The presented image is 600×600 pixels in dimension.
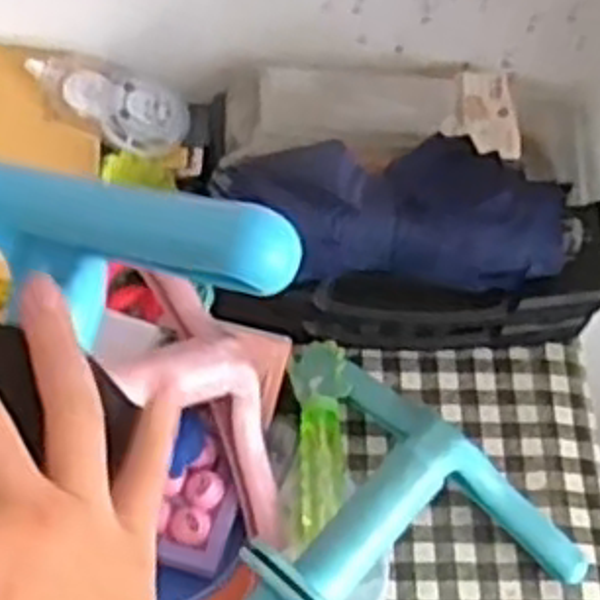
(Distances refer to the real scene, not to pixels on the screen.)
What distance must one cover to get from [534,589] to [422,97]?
0.321 meters

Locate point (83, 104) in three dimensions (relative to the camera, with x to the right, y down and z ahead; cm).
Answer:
(-13.9, -12.5, 73.1)

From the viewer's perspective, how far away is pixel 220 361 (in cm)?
62.0

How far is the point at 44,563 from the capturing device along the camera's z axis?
0.965 feet

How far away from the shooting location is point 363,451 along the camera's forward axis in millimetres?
724

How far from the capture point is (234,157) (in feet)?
2.407

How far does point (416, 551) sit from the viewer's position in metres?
0.693

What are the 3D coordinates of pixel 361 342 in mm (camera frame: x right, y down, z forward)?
(42, 29, 771)

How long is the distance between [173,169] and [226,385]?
18.2 centimetres

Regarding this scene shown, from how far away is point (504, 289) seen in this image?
2.342 ft

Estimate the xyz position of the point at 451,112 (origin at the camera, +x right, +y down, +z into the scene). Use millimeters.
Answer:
(99, -122, 750)

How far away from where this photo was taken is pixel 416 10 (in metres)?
0.742

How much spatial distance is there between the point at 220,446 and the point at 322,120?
0.714 feet

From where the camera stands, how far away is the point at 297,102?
2.419ft

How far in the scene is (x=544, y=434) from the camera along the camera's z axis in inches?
29.20

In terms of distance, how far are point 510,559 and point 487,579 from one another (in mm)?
20

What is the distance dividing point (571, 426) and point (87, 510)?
0.494 m
